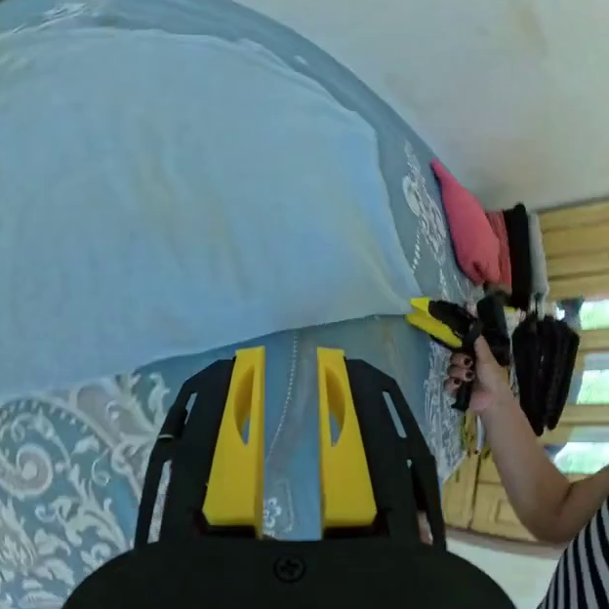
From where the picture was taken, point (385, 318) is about 338 mm away.
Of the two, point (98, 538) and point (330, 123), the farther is point (330, 123).
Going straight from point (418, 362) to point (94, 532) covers 415 mm.
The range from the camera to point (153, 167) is 153 mm.
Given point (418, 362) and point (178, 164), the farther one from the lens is point (418, 362).
